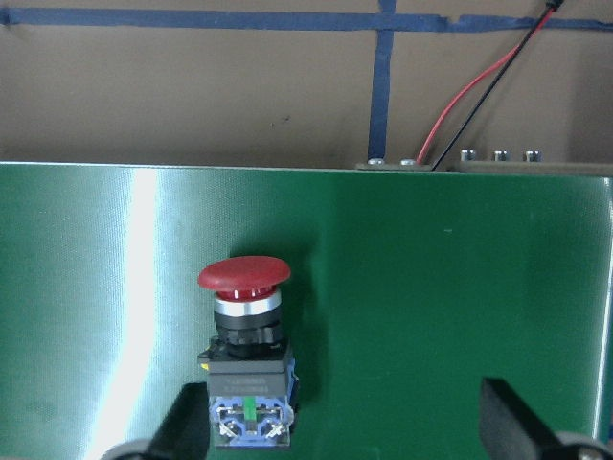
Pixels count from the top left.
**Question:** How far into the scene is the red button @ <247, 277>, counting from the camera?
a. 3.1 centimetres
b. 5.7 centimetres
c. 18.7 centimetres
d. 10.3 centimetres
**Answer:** c

